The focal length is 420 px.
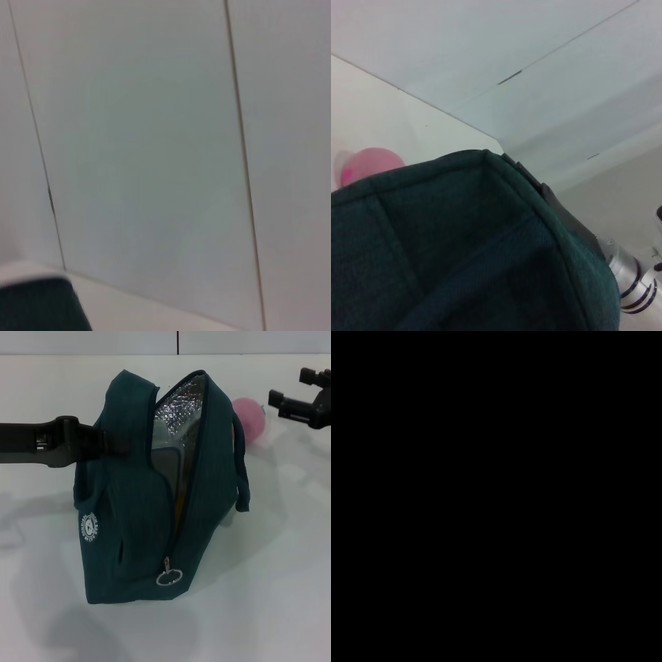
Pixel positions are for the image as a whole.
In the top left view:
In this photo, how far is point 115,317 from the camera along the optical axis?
0.515 meters

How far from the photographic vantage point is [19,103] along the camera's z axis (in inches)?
25.38

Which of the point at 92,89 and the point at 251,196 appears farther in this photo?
the point at 92,89

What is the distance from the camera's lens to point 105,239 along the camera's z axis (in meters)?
0.578

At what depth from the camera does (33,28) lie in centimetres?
57.7

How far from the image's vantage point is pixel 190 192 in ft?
1.496

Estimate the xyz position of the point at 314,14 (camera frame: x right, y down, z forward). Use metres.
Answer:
(0.116, -0.118, 0.333)

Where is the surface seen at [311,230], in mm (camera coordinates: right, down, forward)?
(129, 57, 375)

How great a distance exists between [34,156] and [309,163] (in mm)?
438

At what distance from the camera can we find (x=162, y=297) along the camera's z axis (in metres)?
0.530

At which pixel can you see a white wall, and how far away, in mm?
(152,138), 473 mm

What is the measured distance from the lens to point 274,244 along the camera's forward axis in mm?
403

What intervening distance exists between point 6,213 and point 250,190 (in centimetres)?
51.6

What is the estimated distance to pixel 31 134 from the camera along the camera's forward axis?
0.641m

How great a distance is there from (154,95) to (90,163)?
0.154 meters

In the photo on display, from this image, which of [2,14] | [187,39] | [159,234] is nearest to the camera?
[187,39]

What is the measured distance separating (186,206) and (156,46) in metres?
0.175

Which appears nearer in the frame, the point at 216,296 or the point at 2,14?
the point at 216,296
